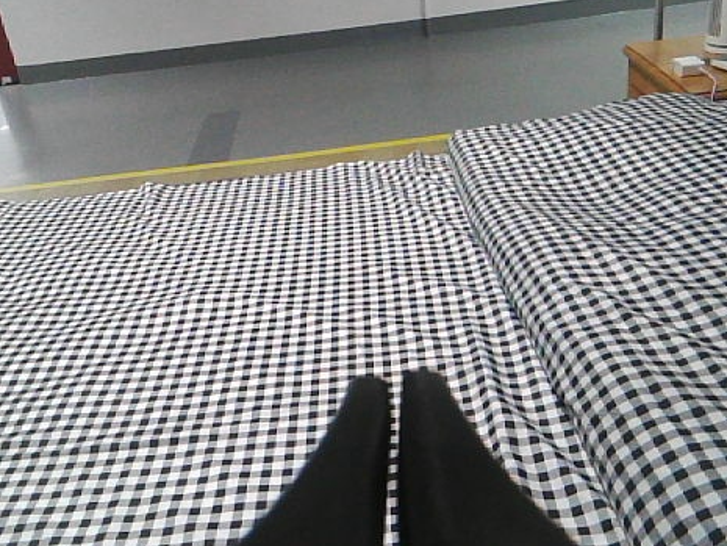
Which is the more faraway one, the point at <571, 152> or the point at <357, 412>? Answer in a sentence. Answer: The point at <571, 152> is more distant.
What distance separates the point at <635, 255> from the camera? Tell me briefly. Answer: Looks like 90.3cm.
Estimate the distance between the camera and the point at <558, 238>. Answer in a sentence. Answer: It's roughly 97.6cm from the lens.
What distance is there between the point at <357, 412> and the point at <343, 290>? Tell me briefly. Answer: ~95.8cm
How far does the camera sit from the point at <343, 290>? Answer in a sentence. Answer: I'd estimate 107.0cm.
